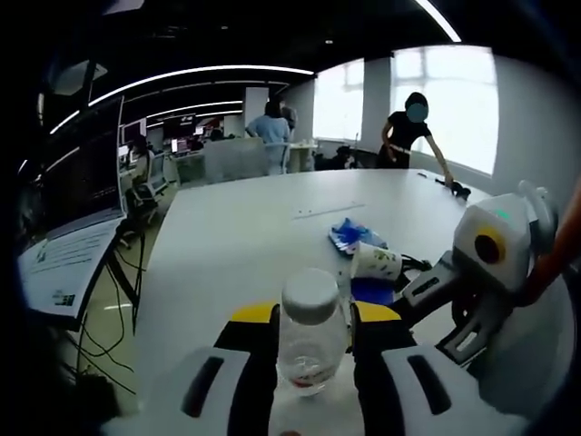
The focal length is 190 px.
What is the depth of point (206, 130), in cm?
488.8
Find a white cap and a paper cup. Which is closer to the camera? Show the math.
White cap: at (311, 291), depth: about 9.8 cm
Paper cup: at (374, 262), depth: about 30.1 cm
Depths: 9.8 < 30.1
Answer: white cap
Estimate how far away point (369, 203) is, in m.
0.727
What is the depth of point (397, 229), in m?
0.539
